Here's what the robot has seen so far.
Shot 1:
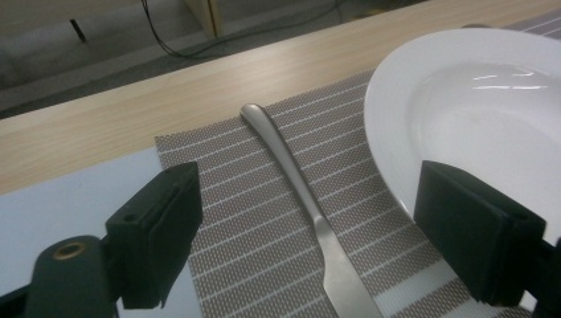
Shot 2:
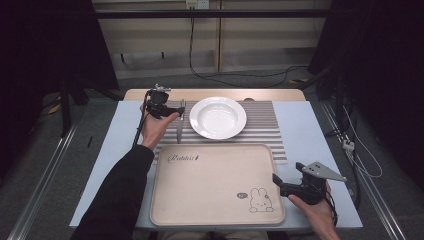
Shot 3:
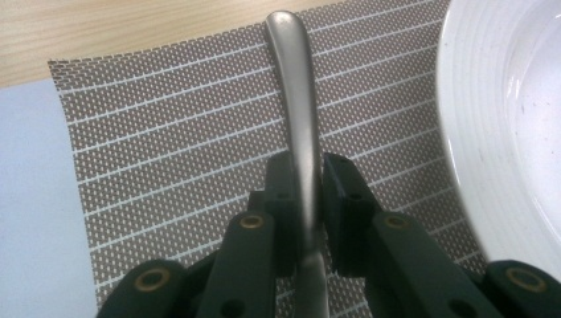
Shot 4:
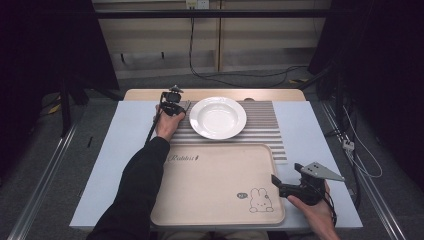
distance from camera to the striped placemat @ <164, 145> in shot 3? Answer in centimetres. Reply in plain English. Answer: The striped placemat @ <164, 145> in shot 3 sits about 11.2 centimetres away.
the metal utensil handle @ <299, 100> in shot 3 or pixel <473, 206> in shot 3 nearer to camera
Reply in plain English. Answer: Pixel <473, 206> in shot 3 is closer.
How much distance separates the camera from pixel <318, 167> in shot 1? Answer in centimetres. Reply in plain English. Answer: Pixel <318, 167> in shot 1 sits about 19.5 centimetres away.
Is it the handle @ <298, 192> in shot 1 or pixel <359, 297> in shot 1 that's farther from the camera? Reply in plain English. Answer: The handle @ <298, 192> in shot 1, it's more distant.
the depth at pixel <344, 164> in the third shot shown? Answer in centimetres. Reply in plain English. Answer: Depth: 8.9 centimetres.
